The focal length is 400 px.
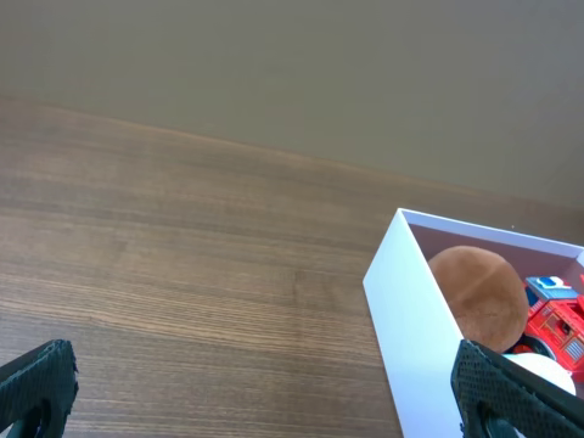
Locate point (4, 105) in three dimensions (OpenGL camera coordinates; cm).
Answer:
(-40.5, 16.0, -52.5)

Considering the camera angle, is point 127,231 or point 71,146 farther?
point 71,146

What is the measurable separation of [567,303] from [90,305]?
0.387 meters

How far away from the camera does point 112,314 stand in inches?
11.54

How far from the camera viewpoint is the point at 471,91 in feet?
1.990

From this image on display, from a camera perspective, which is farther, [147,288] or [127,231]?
[127,231]

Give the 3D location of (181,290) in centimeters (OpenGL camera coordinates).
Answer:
(-9.5, -6.1, -33.4)

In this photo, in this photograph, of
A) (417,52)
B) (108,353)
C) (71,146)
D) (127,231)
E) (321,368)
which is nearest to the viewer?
(108,353)

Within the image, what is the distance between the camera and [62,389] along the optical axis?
8.7 cm

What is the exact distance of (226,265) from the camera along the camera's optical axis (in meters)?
0.374

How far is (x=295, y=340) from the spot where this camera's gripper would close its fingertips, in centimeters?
23.6

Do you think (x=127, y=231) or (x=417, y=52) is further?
(x=417, y=52)

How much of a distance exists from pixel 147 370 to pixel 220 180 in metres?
0.284

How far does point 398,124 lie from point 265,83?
0.216 meters

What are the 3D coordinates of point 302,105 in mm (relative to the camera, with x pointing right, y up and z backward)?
(14, 171, -597)

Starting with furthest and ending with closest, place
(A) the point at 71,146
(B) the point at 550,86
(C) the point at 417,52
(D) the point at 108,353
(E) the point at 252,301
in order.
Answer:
1. (B) the point at 550,86
2. (C) the point at 417,52
3. (A) the point at 71,146
4. (E) the point at 252,301
5. (D) the point at 108,353

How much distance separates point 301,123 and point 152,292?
14.95 inches

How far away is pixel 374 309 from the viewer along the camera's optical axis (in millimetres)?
364

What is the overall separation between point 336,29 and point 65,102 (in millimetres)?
408

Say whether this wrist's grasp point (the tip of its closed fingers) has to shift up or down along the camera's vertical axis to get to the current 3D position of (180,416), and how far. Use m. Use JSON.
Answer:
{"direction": "down", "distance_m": 0.092}

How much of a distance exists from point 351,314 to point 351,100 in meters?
0.354

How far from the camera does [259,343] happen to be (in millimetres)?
310

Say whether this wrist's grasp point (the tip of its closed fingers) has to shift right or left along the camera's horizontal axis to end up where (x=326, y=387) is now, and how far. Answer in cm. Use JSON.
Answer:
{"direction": "right", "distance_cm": 3.2}

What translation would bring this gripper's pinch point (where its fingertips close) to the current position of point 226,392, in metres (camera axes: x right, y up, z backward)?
(-0.038, -0.085, -0.173)

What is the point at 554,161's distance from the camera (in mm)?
682

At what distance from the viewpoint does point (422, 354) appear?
0.272 meters

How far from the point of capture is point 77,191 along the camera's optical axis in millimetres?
408
